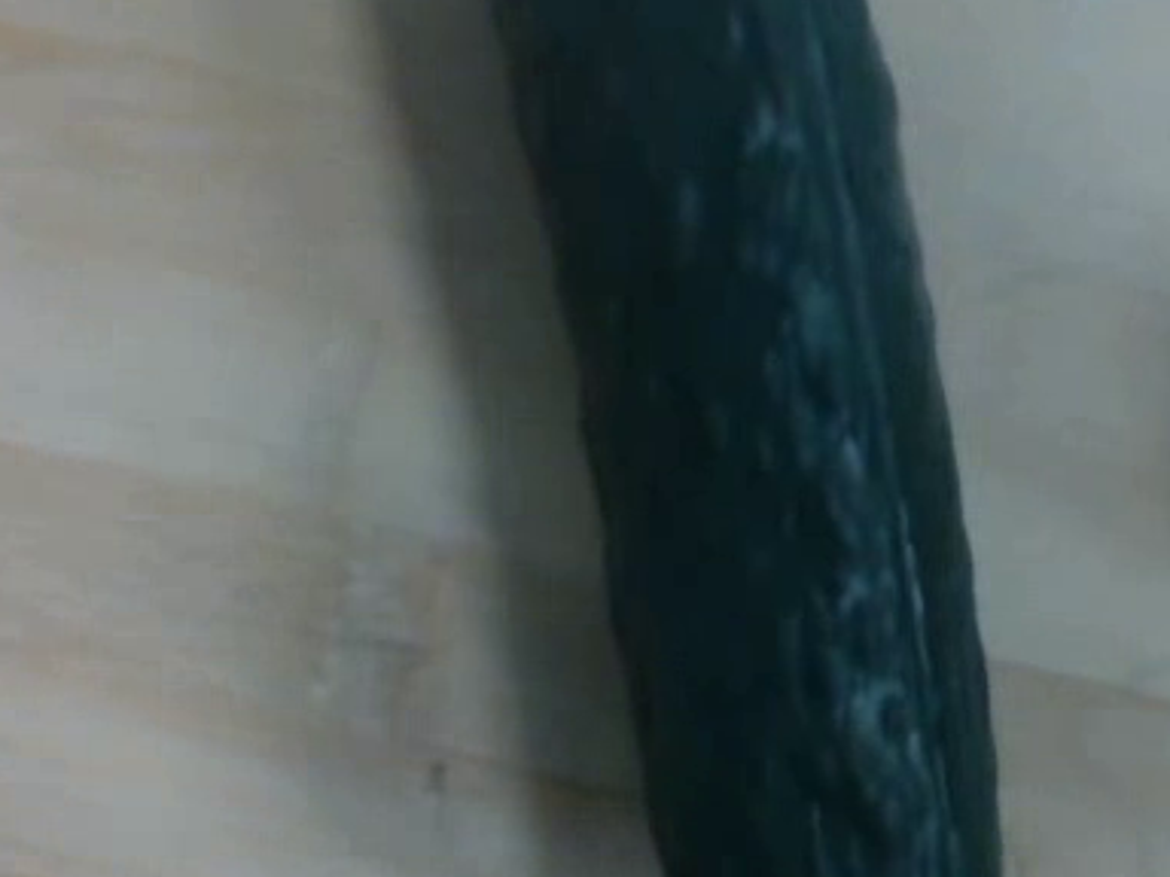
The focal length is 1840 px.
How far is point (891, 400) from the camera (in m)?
0.19
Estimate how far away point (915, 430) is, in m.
0.19
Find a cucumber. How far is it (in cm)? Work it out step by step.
Location: (705, 114)
Opposite edges: (616, 631), (969, 563)
Span in pixels = sqrt((969 - 616)^2 + (631 - 563)^2) = 359 px
True span: about 3.9 cm
Depth = focal length * true span / span in pixels = 1840 * 3.9 / 359 = 20.0 cm
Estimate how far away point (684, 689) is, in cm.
19.3
